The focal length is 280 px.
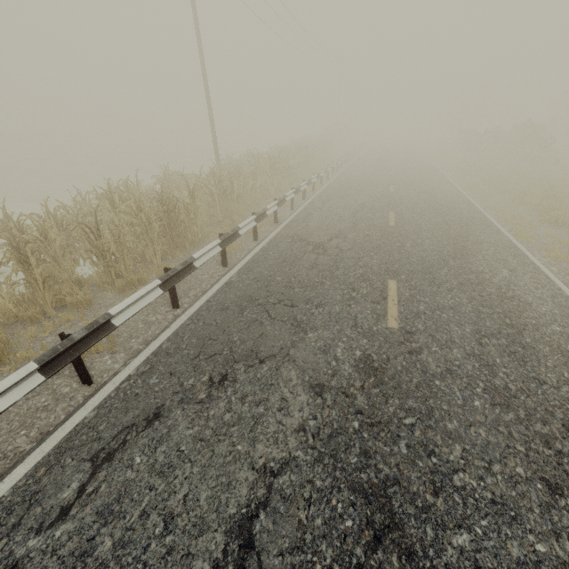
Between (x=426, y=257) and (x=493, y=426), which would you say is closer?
(x=493, y=426)

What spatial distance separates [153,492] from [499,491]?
10.7 ft

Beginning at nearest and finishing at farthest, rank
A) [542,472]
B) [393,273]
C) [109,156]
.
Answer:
[542,472]
[393,273]
[109,156]

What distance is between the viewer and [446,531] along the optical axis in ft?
7.88

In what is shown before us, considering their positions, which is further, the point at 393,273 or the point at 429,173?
the point at 429,173

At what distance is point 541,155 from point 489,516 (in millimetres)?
31880

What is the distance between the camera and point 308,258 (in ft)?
24.1

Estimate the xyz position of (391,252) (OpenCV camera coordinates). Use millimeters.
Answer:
(2871, -870, 7625)

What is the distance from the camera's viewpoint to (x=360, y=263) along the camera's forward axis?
23.0 feet

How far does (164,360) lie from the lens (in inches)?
167

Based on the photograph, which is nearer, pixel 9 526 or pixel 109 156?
pixel 9 526

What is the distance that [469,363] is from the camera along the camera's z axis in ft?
13.5

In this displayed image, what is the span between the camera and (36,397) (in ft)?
12.8

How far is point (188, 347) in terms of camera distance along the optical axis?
4.49 meters

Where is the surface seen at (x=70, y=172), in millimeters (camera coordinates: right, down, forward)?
(-19458, -10235, 25891)

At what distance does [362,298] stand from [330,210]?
675 cm

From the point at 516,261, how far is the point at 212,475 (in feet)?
27.8

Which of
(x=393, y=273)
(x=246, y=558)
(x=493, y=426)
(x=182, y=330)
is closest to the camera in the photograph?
(x=246, y=558)

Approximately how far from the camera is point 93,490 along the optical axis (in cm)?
272
